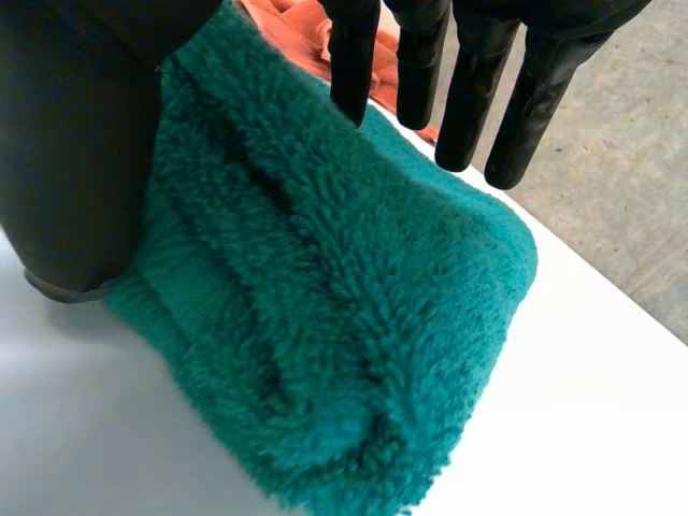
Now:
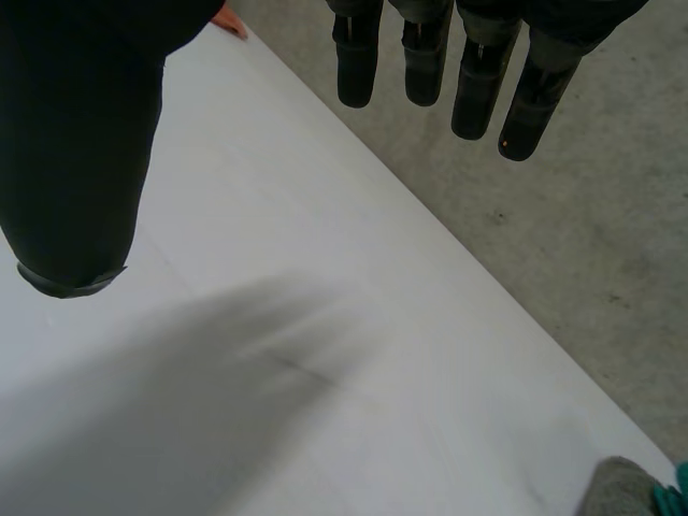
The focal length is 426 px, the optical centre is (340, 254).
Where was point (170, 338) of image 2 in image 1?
out of view
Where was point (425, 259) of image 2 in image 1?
out of view
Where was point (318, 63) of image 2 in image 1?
[528, 174]
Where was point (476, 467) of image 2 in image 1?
out of view
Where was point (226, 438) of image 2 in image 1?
out of view
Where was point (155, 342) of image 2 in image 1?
out of view
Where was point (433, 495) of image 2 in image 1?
out of view
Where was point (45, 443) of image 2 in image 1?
out of view
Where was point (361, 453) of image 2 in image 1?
out of view
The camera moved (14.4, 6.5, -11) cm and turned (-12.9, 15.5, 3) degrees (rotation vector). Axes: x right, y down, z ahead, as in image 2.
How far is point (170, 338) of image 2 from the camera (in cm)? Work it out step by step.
In image 1: out of view, so can't triangulate
Depth ≈ 21.8 cm
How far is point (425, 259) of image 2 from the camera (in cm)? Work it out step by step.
In image 1: out of view, so can't triangulate
Depth ≈ 53.2 cm
